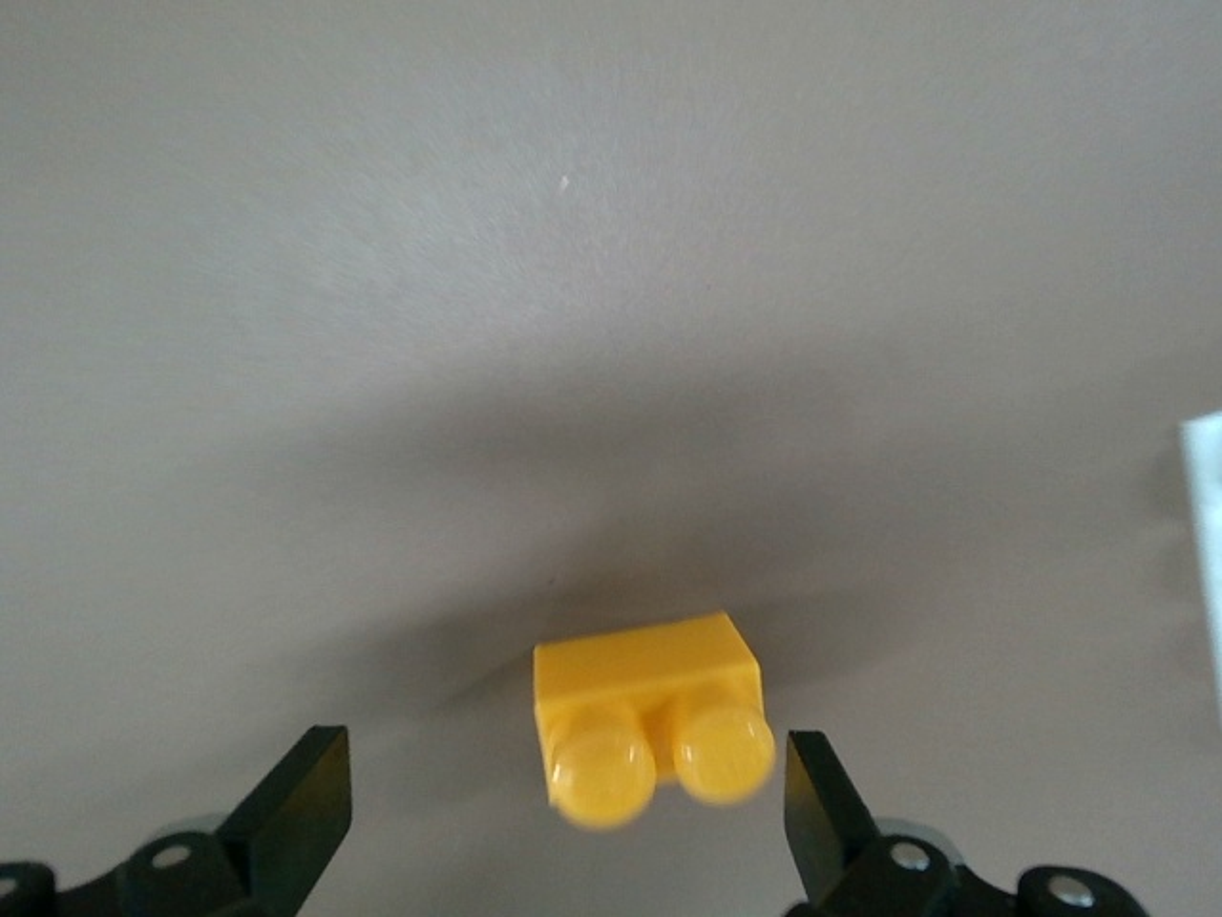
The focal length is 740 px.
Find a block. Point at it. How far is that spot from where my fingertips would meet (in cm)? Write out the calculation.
Where the fingertips would meet: at (570, 746), depth: about 16.4 cm
Block: at (642, 707), depth: about 20.0 cm
Ahead = object depth - fingertip depth = 20.0 - 16.4 = 3.6 cm
Right of the fingertips: about 1.7 cm
Down from the fingertips: about 0.3 cm
Total distance = sqrt(ahead^2 + right^2 + down^2) = sqrt(3.6^2 + 1.7^2 + 0.3^2) = 4.0 cm
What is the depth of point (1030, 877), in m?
0.10
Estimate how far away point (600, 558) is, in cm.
23.0
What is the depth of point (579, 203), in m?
0.21
